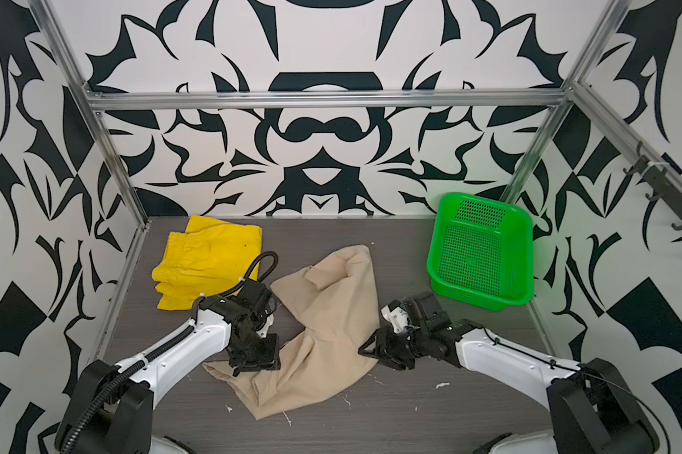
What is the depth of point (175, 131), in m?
1.04
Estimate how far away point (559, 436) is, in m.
0.47
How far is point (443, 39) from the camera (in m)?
0.87
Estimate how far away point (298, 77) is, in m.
0.93
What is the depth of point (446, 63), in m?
0.91
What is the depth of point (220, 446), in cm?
81.4
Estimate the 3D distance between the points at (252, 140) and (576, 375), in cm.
91.2
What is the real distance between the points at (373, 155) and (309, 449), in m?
0.80
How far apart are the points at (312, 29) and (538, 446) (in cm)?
90.5
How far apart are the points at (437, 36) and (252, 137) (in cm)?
52.6
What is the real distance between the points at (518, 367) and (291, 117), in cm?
80.3
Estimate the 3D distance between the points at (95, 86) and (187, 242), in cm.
45.7
